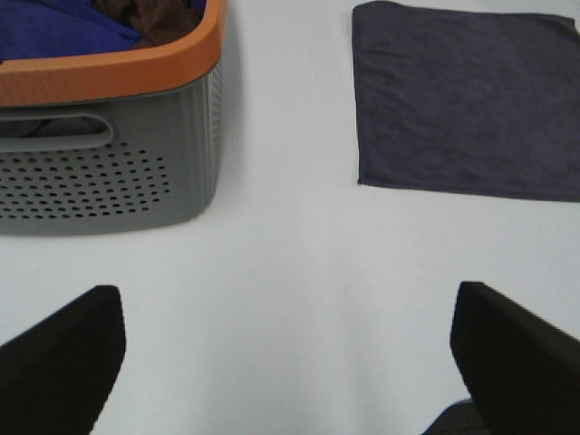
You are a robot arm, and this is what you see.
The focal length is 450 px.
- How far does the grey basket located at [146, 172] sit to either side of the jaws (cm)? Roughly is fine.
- 10 centimetres to the left
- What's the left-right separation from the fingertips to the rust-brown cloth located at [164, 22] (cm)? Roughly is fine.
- 12 centimetres to the left
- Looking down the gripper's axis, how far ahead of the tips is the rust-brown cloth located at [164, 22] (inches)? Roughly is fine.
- roughly 15 inches
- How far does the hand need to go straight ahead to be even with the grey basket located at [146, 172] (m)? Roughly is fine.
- roughly 0.22 metres
